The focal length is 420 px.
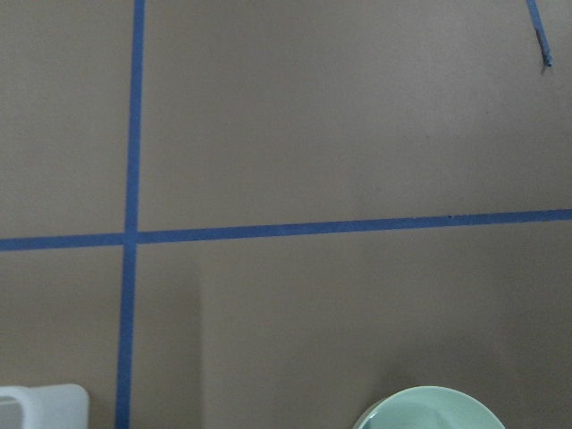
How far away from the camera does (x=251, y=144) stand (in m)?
0.359

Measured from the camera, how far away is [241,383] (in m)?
0.304

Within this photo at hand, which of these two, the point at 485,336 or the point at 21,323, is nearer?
the point at 21,323

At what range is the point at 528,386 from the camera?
0.324m

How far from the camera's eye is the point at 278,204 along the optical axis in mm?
346

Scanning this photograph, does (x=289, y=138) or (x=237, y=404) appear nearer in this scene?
(x=237, y=404)

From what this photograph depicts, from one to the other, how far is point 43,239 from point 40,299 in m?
0.046

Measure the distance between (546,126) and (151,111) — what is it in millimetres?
365

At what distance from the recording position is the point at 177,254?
1.070 feet

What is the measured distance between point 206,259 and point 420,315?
17.6 cm

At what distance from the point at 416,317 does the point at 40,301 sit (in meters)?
0.287

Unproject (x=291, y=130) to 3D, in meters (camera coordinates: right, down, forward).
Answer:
(0.005, -0.077, 0.366)

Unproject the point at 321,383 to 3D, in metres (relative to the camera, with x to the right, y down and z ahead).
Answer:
(0.026, 0.124, 0.310)

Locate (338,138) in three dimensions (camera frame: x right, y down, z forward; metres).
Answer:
(0.046, -0.069, 0.368)

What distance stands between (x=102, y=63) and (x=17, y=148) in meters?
0.102

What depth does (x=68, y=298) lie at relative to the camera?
1.013 feet

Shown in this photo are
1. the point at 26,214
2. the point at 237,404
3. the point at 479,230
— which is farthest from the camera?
the point at 479,230

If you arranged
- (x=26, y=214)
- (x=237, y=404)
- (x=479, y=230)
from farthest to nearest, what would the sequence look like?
(x=479, y=230) → (x=26, y=214) → (x=237, y=404)

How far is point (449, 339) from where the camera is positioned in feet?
1.077

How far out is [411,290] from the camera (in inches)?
13.23

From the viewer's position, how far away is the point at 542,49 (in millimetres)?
419

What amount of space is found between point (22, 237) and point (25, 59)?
0.161 metres

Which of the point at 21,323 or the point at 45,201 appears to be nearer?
the point at 21,323
